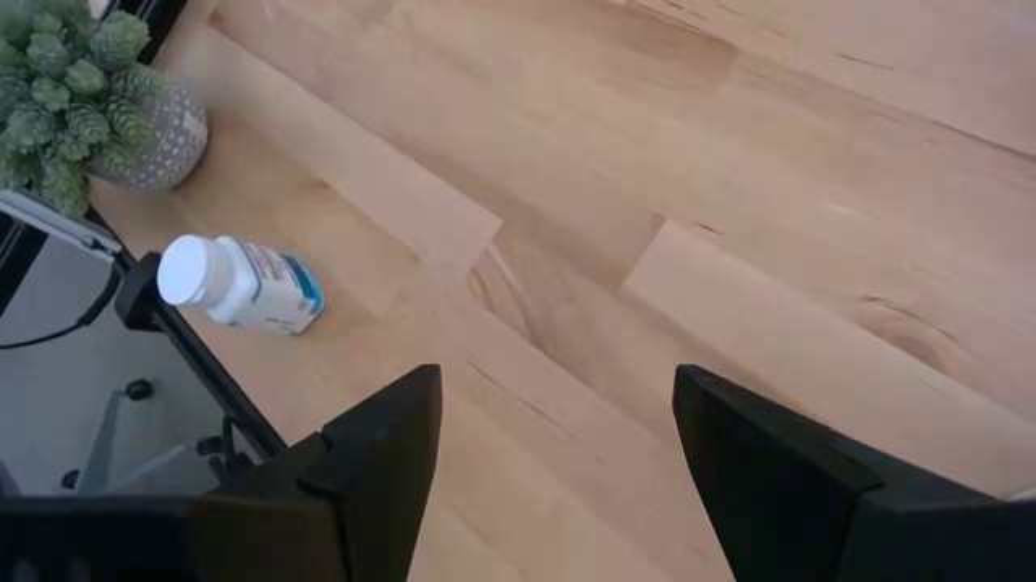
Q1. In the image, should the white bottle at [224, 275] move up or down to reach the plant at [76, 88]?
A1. up

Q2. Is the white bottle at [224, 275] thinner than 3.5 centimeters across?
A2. no

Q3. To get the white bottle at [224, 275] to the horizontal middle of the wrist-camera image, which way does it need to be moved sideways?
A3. right

